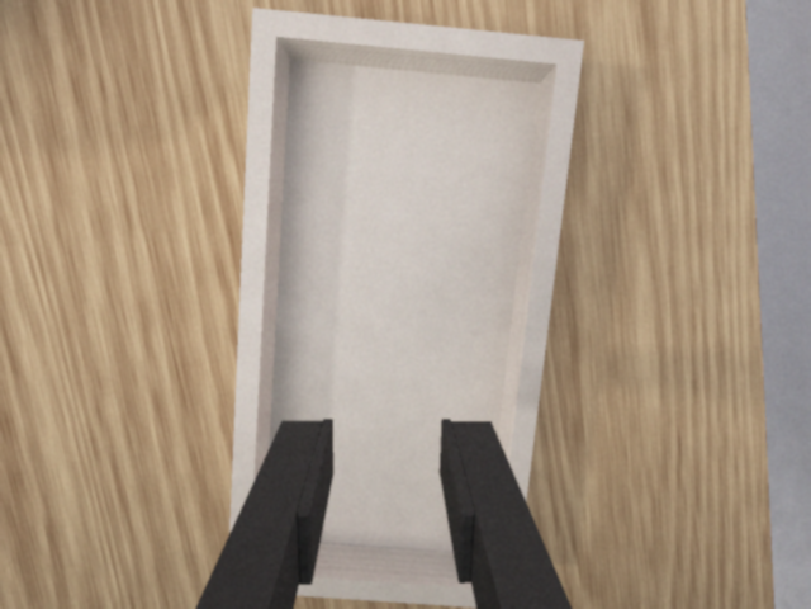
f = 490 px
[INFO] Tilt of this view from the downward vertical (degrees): 7
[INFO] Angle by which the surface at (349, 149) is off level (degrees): 0
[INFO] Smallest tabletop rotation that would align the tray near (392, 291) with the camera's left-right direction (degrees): 85
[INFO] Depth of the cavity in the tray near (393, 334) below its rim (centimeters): 2
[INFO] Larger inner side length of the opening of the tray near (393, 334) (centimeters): 18
